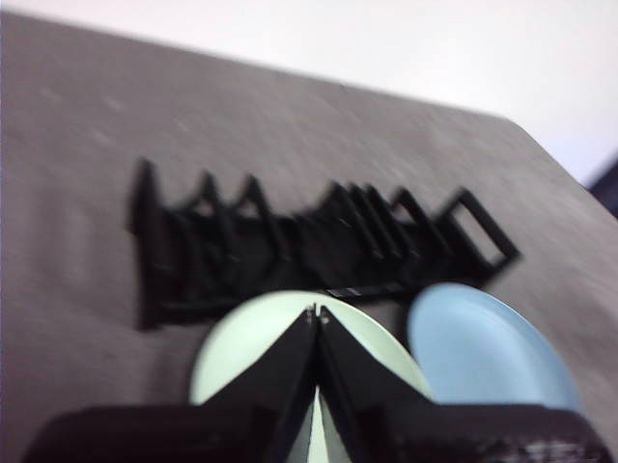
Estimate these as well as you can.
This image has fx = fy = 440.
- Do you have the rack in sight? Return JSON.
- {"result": true}
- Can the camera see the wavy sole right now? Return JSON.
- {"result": false}
